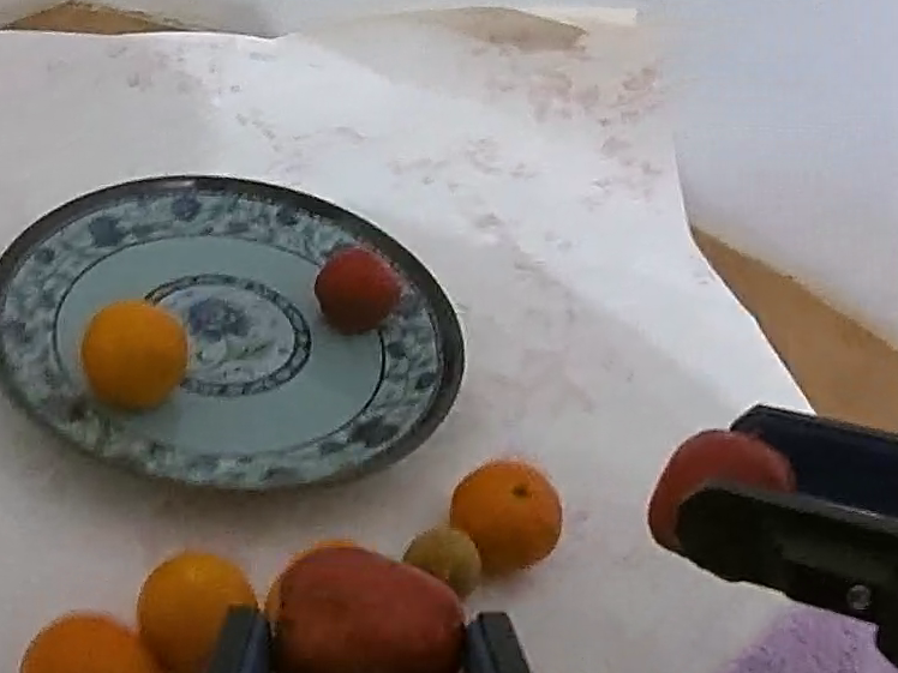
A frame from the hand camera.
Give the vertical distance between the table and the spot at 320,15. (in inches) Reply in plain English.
Its height is 1.5 inches.
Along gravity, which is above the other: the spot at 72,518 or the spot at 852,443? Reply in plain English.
It's the spot at 852,443.
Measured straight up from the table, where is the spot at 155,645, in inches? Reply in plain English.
It's 0.9 inches up.
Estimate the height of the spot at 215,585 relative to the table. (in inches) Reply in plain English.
Its height is 1.1 inches.
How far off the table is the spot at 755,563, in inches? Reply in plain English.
It's 3.9 inches up.
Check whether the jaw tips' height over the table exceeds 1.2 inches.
Yep.
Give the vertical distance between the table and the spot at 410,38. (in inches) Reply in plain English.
It's 1.8 inches up.
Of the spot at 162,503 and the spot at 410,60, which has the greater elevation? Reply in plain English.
It's the spot at 410,60.
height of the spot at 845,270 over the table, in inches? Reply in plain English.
Its height is 1.1 inches.
